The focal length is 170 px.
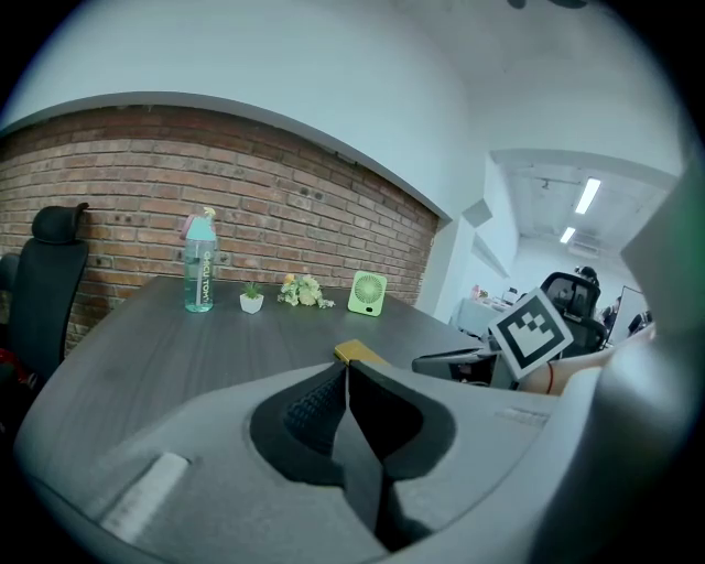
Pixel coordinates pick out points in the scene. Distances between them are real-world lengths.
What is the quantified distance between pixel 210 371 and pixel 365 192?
0.973 metres

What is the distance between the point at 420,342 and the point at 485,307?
158.1 cm

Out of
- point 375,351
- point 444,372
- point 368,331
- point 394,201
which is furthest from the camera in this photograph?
point 394,201

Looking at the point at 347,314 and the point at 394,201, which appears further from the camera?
the point at 394,201

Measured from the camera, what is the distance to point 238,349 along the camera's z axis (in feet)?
0.960

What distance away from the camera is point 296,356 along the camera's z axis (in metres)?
0.330

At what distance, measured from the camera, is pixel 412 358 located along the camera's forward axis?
0.412 meters

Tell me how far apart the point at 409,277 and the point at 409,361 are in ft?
3.212

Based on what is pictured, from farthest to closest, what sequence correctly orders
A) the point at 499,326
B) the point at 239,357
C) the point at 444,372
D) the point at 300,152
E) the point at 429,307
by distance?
the point at 429,307
the point at 300,152
the point at 239,357
the point at 444,372
the point at 499,326

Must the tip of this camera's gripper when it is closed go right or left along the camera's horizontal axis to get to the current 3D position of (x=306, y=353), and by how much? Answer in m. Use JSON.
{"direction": "left", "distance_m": 0.107}

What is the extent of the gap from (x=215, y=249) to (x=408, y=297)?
4.411 ft

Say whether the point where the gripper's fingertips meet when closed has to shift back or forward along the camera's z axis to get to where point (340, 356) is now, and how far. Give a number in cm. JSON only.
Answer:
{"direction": "forward", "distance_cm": 24.2}

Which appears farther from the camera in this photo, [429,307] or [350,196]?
[429,307]

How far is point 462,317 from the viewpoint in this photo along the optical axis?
170.5cm

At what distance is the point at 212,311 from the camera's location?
38.6 cm

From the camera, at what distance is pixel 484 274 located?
239.1cm

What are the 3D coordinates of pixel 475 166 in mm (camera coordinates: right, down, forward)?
(1012, -921, 1007)

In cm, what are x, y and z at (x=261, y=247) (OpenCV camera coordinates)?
(-38.7, -14.2, 66.6)

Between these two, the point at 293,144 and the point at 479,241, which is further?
the point at 479,241

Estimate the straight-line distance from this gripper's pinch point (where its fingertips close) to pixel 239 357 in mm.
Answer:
296

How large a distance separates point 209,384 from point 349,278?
2.726 feet

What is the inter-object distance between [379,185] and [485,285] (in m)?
2.959

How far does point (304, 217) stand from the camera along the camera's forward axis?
73.2 centimetres

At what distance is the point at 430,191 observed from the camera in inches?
37.19

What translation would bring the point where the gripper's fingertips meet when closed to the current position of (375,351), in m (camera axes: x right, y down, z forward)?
(0.056, 0.136, 0.304)

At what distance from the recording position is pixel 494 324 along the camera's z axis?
133 mm

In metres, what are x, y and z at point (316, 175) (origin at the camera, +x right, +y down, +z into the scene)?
(-0.159, -0.491, 0.699)
